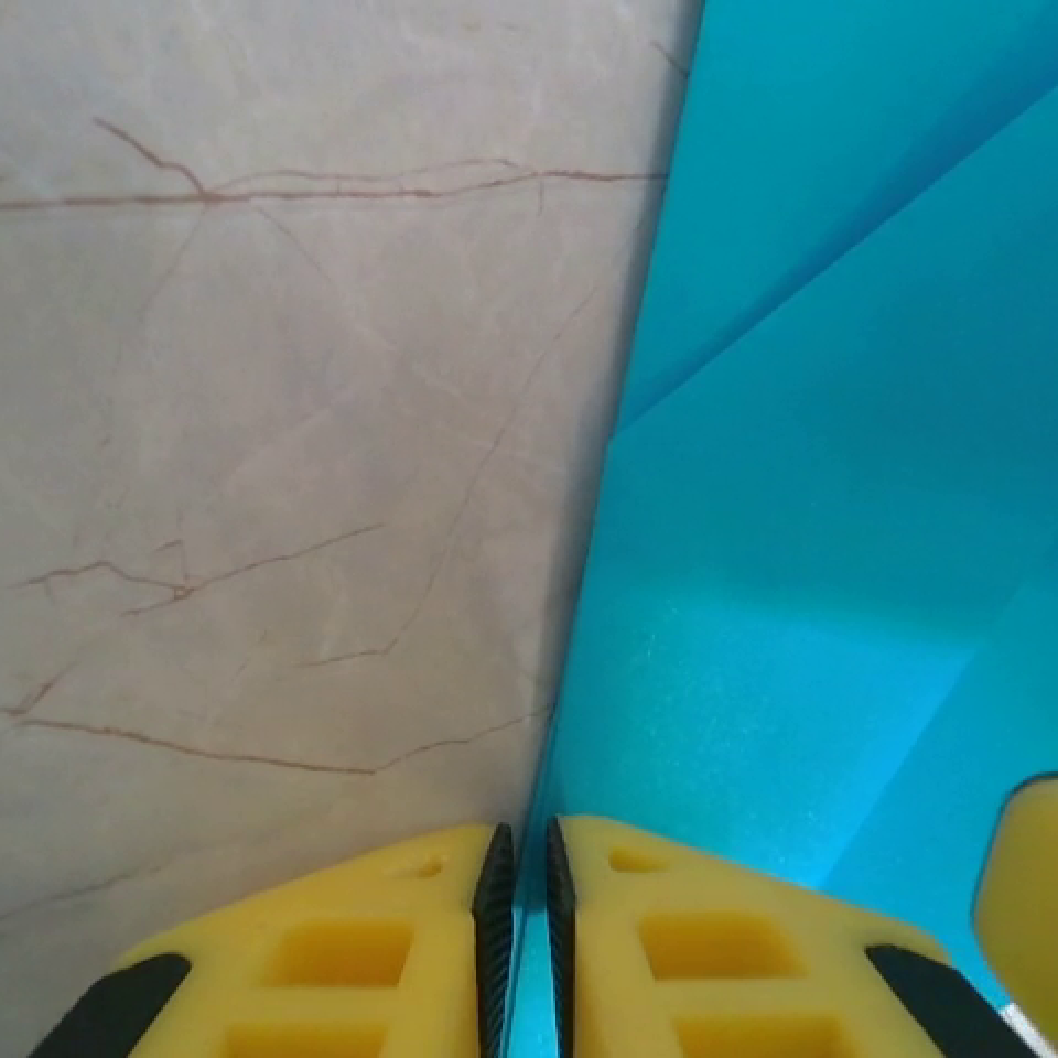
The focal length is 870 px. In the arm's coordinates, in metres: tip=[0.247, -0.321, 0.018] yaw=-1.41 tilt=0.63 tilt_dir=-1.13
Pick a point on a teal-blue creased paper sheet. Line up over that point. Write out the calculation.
Teal-blue creased paper sheet: at (913, 552)
Spot straight below the gripper: (517, 853)
Offset right in the image ≈ 0.054 m
Offset up in the image ≈ 0.026 m
Image right, in the arm's axes = (cos(yaw), sin(yaw)) = (cos(-1.41), sin(-1.41)) = (0.160, -0.987)
Image up, in the arm's axes = (-sin(yaw), cos(yaw)) = (0.987, 0.160)
Move = offset right · image right + offset up · image up = 0.054 · (0.160, -0.987) + 0.026 · (0.987, 0.160) = (0.034, -0.049) m
New position = tip + move = (0.247, -0.321) + (0.034, -0.049) = (0.281, -0.370) m
Distance to move = √(0.034² + (-0.049)²) = 0.060 m
Lined up to begin with (within 0.02 m)? 0.060 ≥ 0.02, so no
